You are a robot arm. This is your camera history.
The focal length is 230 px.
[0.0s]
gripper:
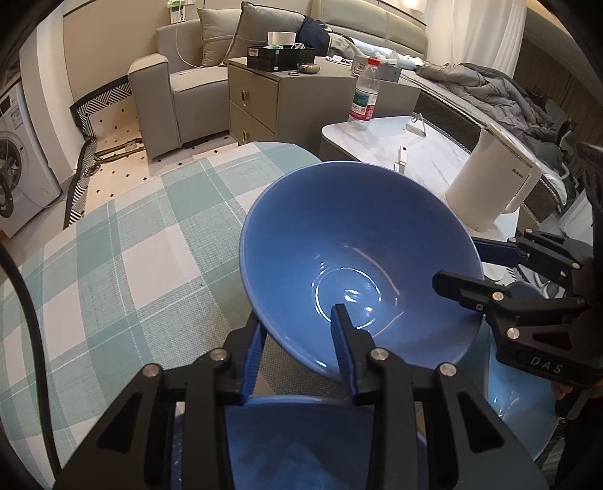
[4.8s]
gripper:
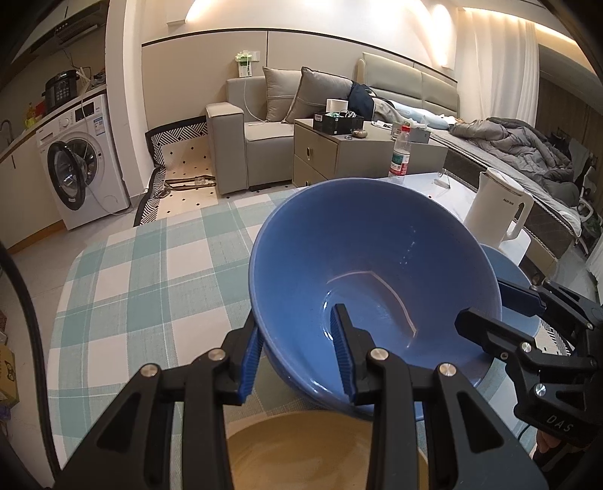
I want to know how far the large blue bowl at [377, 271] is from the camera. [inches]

About 7.8 inches.

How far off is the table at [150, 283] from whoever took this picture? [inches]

About 11.8 inches.

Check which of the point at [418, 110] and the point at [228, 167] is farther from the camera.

The point at [418, 110].

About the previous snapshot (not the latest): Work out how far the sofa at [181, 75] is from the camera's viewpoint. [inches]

About 35.3 inches.

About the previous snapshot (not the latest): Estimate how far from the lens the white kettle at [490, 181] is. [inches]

About 13.2 inches.

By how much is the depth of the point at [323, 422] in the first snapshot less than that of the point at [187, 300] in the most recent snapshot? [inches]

7.7 inches.

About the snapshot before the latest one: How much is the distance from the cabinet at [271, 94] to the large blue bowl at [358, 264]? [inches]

About 22.2 inches.

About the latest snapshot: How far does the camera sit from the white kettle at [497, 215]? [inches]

About 17.6 inches.

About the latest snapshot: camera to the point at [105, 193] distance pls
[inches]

About 43.1 inches.

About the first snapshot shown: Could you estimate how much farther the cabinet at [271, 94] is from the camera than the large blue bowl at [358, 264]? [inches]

About 12.9 inches.

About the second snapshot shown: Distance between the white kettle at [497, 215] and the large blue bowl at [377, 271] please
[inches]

About 21.2 inches.

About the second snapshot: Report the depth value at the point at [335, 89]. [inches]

About 51.3 inches.

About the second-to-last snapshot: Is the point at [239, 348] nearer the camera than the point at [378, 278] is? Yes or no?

Yes.

